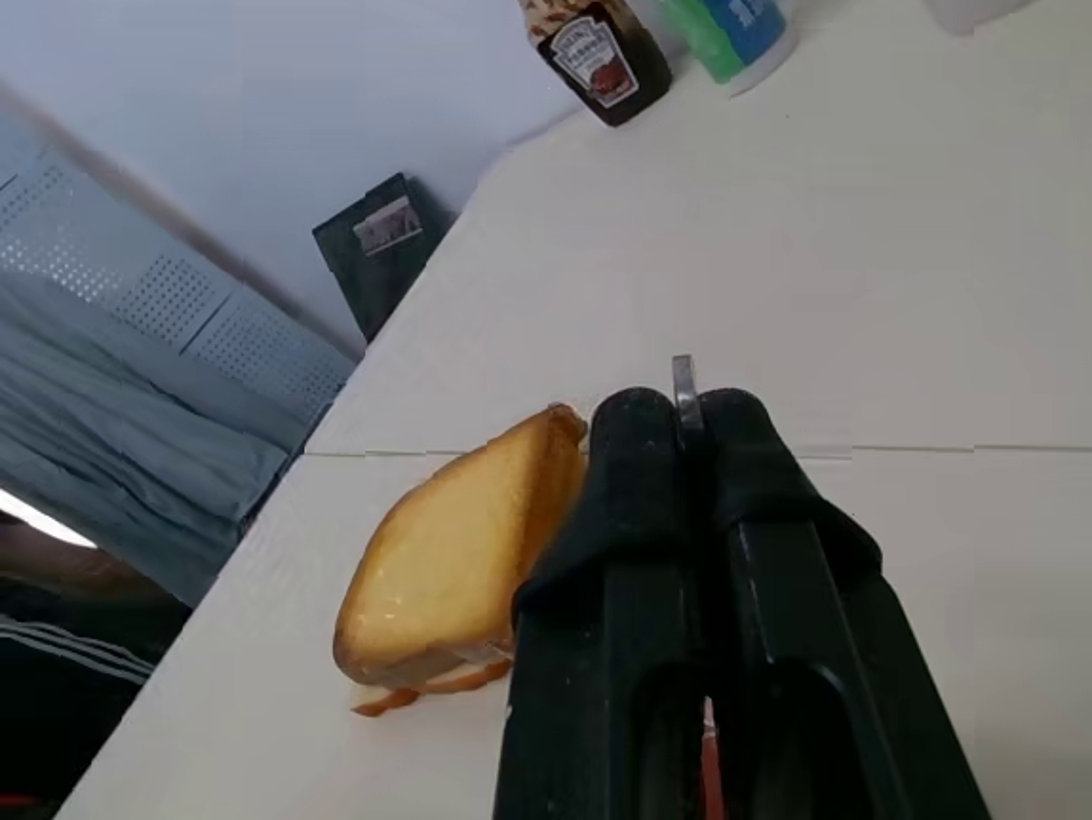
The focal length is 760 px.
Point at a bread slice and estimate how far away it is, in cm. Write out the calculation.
Location: (446, 562)
Opposite edges: (399, 689), (510, 431)
Size in pixels = sqrt((510 - 399)^2 + (689 - 431)^2) = 281 px
Actual size ≈ 11.7 cm
Depth = focal length * actual size / size in pixels = 760 * 11.7 / 281 = 31.6 cm
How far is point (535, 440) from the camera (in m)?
0.322
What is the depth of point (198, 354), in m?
1.346
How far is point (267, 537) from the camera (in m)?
0.588
